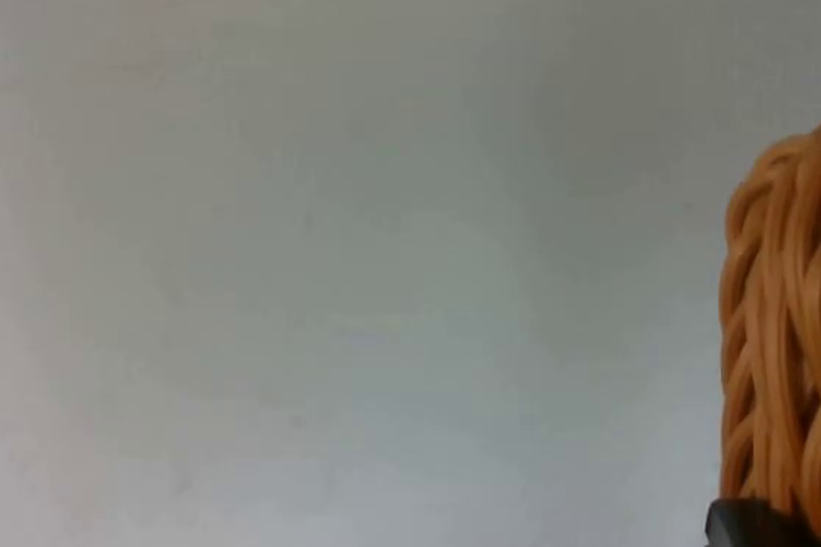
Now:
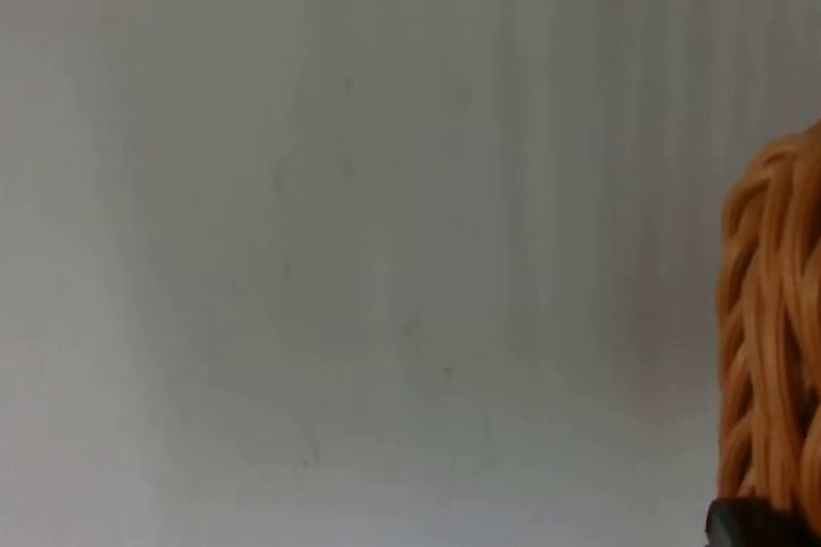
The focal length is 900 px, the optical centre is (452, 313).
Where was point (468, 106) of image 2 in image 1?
[310, 224]
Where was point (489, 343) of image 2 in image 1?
[326, 400]
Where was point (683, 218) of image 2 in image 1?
[482, 311]
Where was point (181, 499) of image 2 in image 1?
[74, 512]
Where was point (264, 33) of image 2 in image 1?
[156, 169]
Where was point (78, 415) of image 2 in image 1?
out of view
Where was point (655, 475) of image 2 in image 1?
[466, 514]
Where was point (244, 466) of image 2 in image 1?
[126, 489]
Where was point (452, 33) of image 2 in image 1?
[298, 172]
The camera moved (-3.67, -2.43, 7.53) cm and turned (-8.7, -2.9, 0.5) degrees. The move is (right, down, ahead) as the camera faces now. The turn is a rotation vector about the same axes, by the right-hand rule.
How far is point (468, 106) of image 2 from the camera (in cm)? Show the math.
In image 1: (310, 224)
Lens distortion: small
With the camera's turn undone = (310, 224) rotated by (8.7, 2.9, -0.5) degrees = (352, 85)
Shift in x = 352 - 468 = -116 px
Pixels from centre = 352 - 452 = -100 px
Depth = (focal length · move right - pixels from centre · move ahead) / shift = (900 · (-3.67) - (-100) · 7.53) / (-116) = (-3303 - (-753)) / (-116) = -2550 / (-116) = 22.0 cm
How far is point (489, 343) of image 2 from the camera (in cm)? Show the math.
In image 1: (326, 400)
Lens distortion: small
With the camera's turn undone = (326, 400) rotated by (8.7, 2.9, -0.5) degrees = (373, 264)
Shift in x = 373 - 489 = -116 px
Pixels from centre = 373 - 452 = -79 px
Depth = (focal length · move right - pixels from centre · move ahead) / shift = (900 · (-3.67) - (-79) · 7.53) / (-116) = (-3303 - (-594.87)) / (-116) = -2708.13 / (-116) = 23.3 cm
